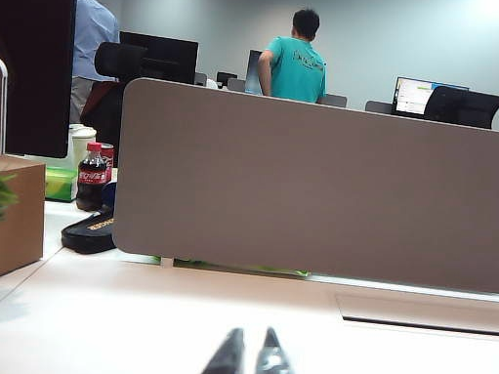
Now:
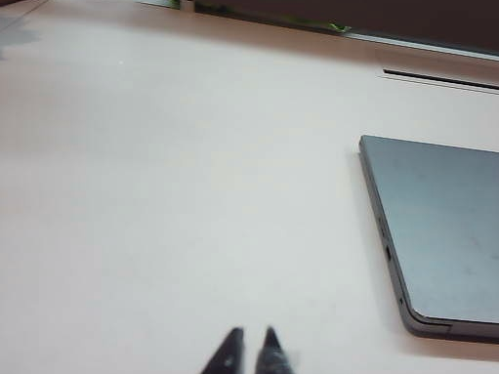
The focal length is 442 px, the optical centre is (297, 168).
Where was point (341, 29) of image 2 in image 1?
[304, 274]
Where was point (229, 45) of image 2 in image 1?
[202, 301]
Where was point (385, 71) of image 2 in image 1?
[343, 318]
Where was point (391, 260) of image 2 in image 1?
out of view
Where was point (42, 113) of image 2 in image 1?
out of view
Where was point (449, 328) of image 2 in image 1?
out of view
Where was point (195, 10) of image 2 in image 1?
[174, 264]
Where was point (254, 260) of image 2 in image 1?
out of view
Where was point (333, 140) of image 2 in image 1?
out of view
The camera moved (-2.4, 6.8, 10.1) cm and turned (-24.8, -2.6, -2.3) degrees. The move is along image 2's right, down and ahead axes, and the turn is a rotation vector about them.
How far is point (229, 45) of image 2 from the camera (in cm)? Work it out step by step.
Match in image 1: (202, 301)
Lens distortion: small
With the camera's turn undone = (202, 301) rotated by (24.8, 2.6, 2.3) degrees = (224, 102)
Parallax in y = 102 - 45 = 57 px
Pixels from centre = 102 - 168 = -66 px
Depth = (focal length * move down - pixels from centre * move ahead) / parallax = (442 * 6.8 - (-66) * 10.1) / 57 = (3005.6 - (-666.6)) / 57 = 3672.2 / 57 = 64.4 cm
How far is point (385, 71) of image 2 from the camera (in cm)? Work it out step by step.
Match in image 1: (343, 318)
Lens distortion: small
With the camera's turn undone = (343, 318) rotated by (24.8, 2.6, 2.3) degrees = (359, 123)
Parallax in y = 123 - 71 = 52 px
Pixels from centre = 123 - 168 = -45 px
Depth = (focal length * move down - pixels from centre * move ahead) / parallax = (442 * 6.8 - (-45) * 10.1) / 52 = (3005.6 - (-454.5)) / 52 = 3460.1 / 52 = 66.5 cm
